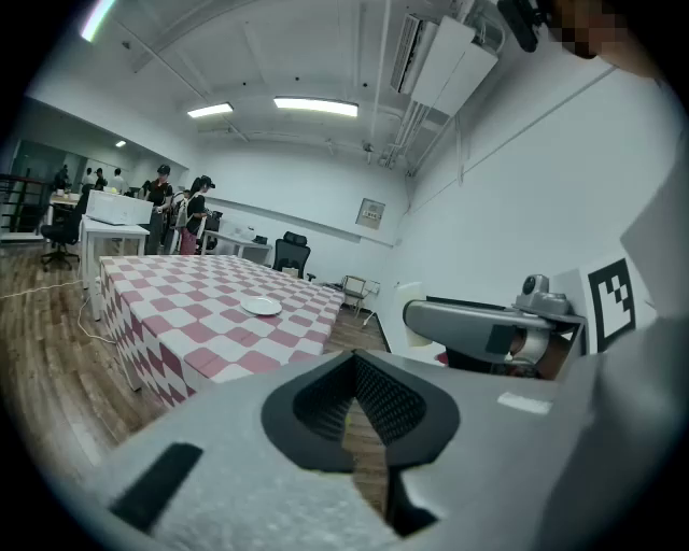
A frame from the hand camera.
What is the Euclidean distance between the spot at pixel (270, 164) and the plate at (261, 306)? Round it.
~13 feet

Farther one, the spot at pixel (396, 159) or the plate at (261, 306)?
the spot at pixel (396, 159)

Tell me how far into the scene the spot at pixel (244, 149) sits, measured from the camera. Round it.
~10 feet

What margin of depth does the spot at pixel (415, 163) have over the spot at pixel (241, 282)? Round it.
~6 feet

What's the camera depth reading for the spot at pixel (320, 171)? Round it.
~10 feet

